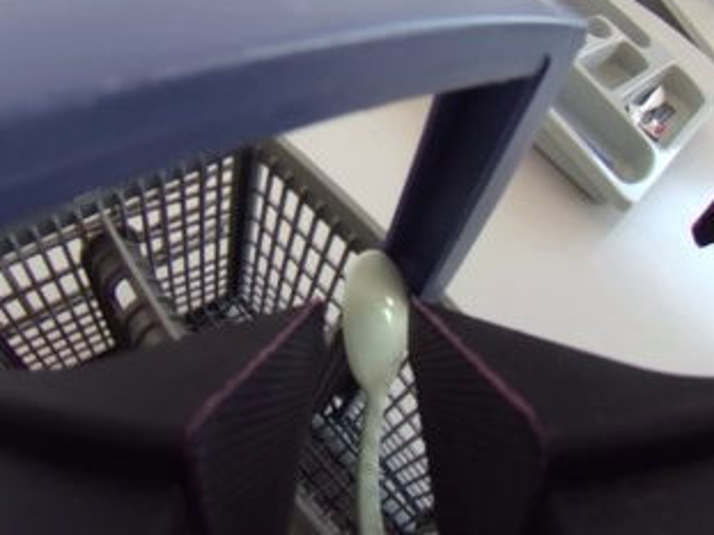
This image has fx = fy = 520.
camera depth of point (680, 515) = 3.4 centimeters.
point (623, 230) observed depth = 34.7 centimeters.
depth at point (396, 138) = 34.3 centimeters.
